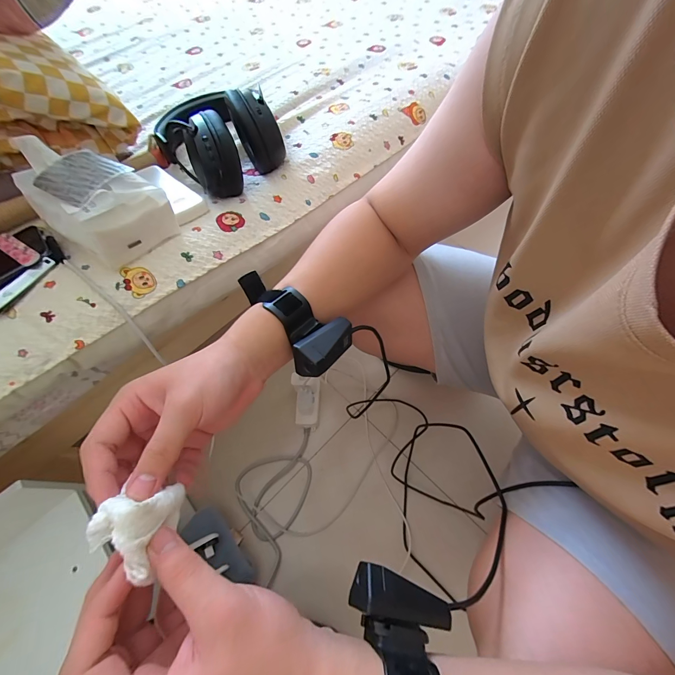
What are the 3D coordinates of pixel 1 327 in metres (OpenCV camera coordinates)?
(-0.338, -0.010, 0.323)

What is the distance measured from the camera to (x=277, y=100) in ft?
1.834

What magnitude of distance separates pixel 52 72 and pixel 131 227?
22.3 centimetres

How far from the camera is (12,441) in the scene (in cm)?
38.9

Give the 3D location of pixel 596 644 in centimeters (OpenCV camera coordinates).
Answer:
(19.9, 23.7, 24.7)

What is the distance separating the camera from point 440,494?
676 mm

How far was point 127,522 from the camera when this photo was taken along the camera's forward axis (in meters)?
0.187

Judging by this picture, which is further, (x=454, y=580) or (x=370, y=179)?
(x=454, y=580)

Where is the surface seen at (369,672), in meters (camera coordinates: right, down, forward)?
(0.019, 0.198, 0.190)

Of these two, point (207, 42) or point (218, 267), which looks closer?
point (218, 267)

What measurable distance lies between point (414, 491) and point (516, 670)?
1.582 feet

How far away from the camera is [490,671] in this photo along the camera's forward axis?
216mm

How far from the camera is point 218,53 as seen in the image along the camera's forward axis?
2.274ft

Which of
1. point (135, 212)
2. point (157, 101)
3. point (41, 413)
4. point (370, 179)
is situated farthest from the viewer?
point (157, 101)

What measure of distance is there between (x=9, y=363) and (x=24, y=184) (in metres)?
0.209

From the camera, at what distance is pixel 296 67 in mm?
638

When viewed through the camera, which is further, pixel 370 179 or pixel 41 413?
pixel 370 179

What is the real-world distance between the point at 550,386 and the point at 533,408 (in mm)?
29

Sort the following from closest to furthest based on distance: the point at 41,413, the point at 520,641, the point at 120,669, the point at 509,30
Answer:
1. the point at 120,669
2. the point at 509,30
3. the point at 520,641
4. the point at 41,413

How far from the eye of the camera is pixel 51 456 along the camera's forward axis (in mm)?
502

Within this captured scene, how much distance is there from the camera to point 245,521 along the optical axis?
70.1 centimetres

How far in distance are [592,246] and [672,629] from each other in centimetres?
32.7

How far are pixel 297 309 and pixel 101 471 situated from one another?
0.191m
